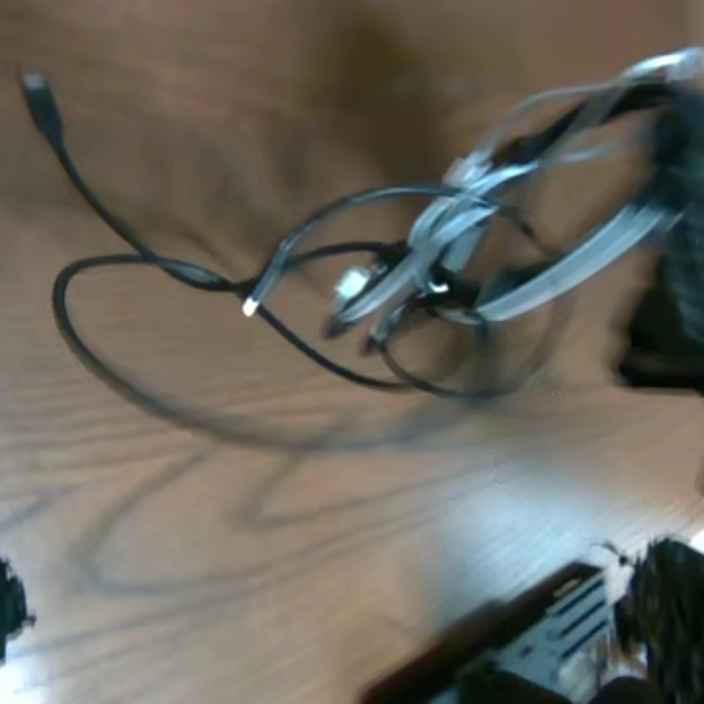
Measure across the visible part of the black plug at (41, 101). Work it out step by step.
Actual span ≈ 3.8 cm
Endpoints: (28, 68), (60, 148)
Span in pixels = √((60 - 28)² + (148 - 68)²) = 86 px
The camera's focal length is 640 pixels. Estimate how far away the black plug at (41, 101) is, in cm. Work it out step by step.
Depth = focal length · actual span / span in pixels = 640 · 3.8 / 86 = 28.3 cm
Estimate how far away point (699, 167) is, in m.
0.198
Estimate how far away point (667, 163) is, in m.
0.203
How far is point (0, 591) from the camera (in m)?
0.093
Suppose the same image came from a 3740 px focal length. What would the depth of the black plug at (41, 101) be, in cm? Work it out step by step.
Depth = focal length · actual span / span in pixels = 3740 · 3.8 / 86 = 165.3 cm
